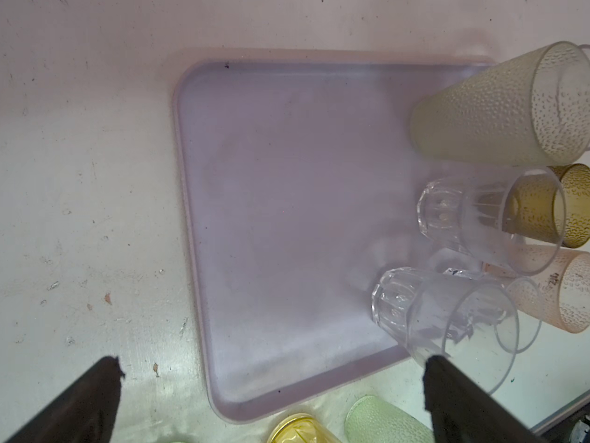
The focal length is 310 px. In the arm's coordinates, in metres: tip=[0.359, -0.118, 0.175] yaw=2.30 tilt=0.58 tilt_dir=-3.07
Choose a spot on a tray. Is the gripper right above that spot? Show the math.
Tray: pixel (304, 171)
Going straight down, the gripper lands at: (194, 267)
Error right in the image ≈ 0.094 m
Error up in the image ≈ 0.070 m
Image right, in the arm's axes = (cos(yaw), sin(yaw)) = (cos(2.30), sin(2.30)) = (-0.666, 0.746)
Image up, in the arm's axes = (-sin(yaw), cos(yaw)) = (-0.746, -0.666)
Move = error right × image right + error up × image up = 0.094 × (-0.666, 0.746) + 0.070 × (-0.746, -0.666) = (-0.115, 0.024) m
Goal = tip + move = (0.359, -0.118) + (-0.115, 0.024) = (0.244, -0.094) m
Length of the move = √((-0.115)² + 0.024²) = 0.117 m
Lined up (within 0.02 m)? 0.117 ≥ 0.02, so no
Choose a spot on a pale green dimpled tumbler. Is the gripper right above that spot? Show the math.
Pale green dimpled tumbler: pixel (392, 441)
Going straight down, the gripper lands at: (194, 267)
Error right in the image ≈ 0.158 m
Error up in the image ≈ -0.145 m
Image right, in the arm's axes = (cos(yaw), sin(yaw)) = (cos(2.30), sin(2.30)) = (-0.666, 0.746)
Image up, in the arm's axes = (-sin(yaw), cos(yaw)) = (-0.746, -0.666)
Move = error right × image right + error up × image up = 0.158 × (-0.666, 0.746) + (-0.145) × (-0.746, -0.666) = (0.003, 0.214) m
Goal = tip + move = (0.359, -0.118) + (0.003, 0.214) = (0.362, 0.096) m
Length of the move = √(0.003² + 0.214²) = 0.214 m
Lined up (within 0.02 m)? 0.214 ≥ 0.02, so no
